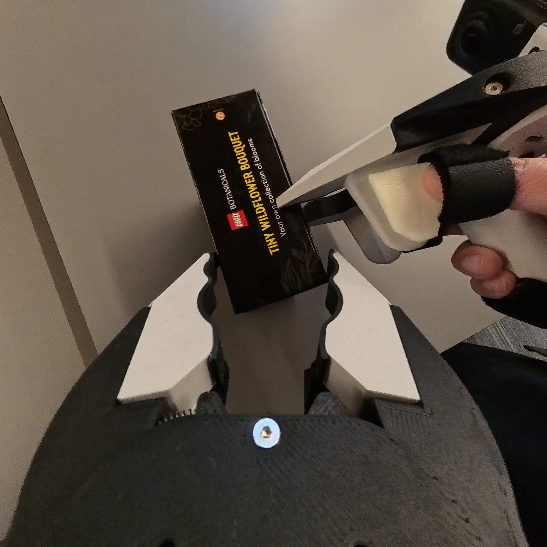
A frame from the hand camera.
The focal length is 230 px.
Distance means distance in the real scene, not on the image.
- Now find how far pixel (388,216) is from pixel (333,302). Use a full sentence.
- distance from pixel (333,302) to pixel (388,216) is roughly 5.3 centimetres
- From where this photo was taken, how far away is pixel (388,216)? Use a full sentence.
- As far as I can tell, pixel (388,216) is 11.4 centimetres from the camera.
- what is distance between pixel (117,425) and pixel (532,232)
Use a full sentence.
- Pixel (117,425) and pixel (532,232) are 17.8 centimetres apart.
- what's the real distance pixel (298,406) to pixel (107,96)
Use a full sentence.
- The actual distance between pixel (298,406) and pixel (107,96) is close to 39.7 centimetres.
